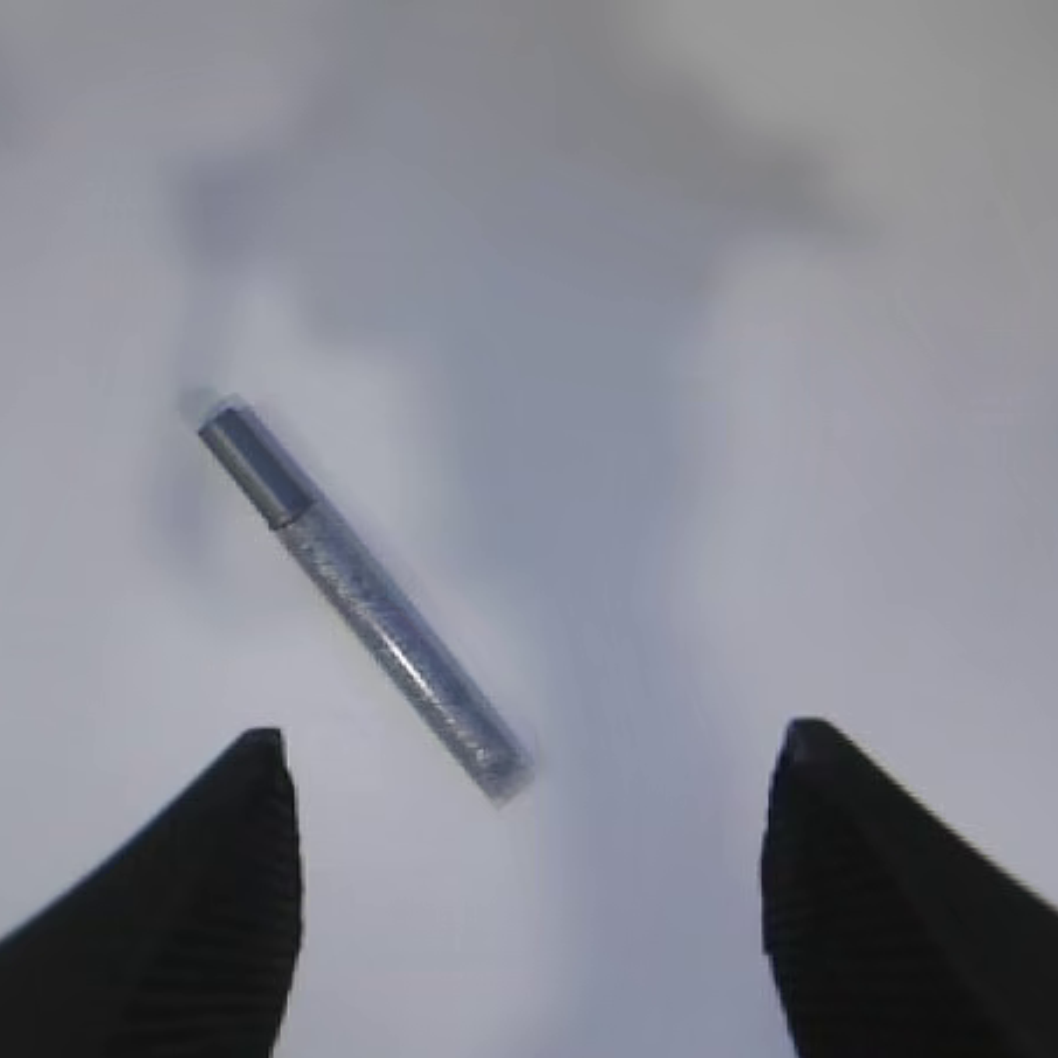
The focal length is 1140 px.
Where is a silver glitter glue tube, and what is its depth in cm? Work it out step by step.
Position in the image: (272, 479)
Edges: (214, 409), (520, 788)
Apparent size = √((520 − 214)² + (788 − 409)²) = 487 px
Physical size ≈ 13.3 cm
Distance = focal length × physical size / apparent size = 1140 × 13.3 / 487 = 31.1 cm
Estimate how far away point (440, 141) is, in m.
0.302
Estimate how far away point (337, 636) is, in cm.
31.4
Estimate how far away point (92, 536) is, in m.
0.303
